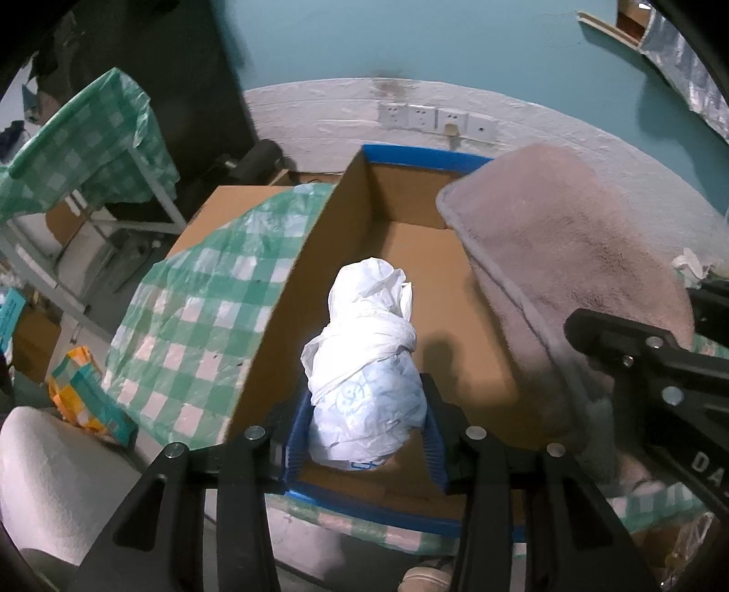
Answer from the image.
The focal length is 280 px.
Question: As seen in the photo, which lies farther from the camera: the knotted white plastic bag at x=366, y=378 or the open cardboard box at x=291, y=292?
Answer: the open cardboard box

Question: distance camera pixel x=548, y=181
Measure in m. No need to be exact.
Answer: 0.12 meters

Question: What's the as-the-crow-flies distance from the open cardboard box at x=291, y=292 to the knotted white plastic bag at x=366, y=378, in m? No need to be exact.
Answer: 0.11 meters

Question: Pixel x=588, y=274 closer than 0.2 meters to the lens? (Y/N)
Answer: Y

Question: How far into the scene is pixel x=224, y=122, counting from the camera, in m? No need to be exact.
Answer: 0.71 meters

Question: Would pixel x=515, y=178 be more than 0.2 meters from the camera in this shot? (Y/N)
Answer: N

